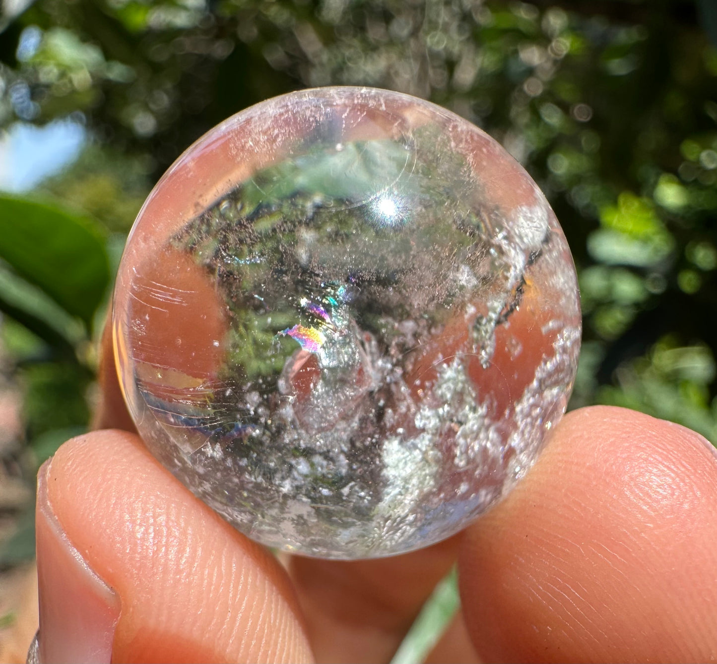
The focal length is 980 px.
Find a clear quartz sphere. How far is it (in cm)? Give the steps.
Pixel: (346, 320)
Endpoints: (303, 91), (389, 553)
Size in pixels = sqrt((389 - 303)^2 + (553 - 91)^2) = 470 px
Physical size: about 3.0 cm
Depth = focal length * physical size / size in pixels = 980 * 3.0 / 470 = 6.3 cm
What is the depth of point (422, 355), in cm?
6.1
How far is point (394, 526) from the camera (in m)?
0.07
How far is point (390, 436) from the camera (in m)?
0.06
